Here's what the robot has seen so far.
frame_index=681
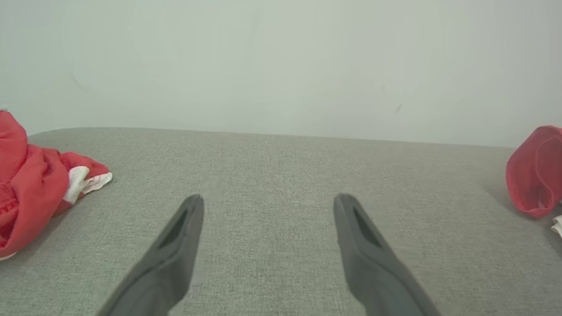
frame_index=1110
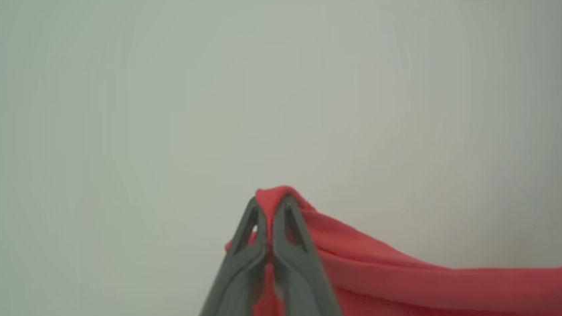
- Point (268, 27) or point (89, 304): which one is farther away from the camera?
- point (268, 27)
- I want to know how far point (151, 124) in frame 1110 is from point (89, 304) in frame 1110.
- about 22.0 cm
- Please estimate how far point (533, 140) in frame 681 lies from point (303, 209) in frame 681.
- about 23.0 cm
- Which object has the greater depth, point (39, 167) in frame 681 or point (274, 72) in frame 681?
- point (274, 72) in frame 681
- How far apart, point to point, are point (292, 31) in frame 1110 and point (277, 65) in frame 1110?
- about 5.2 cm
